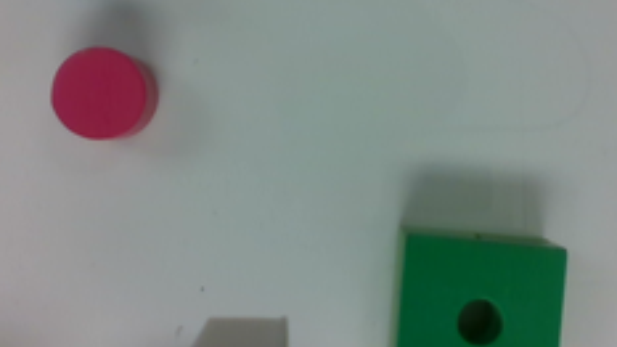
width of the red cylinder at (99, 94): 0.039 meters
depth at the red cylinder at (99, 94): 0.305 meters
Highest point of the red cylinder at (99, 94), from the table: 0.025 meters
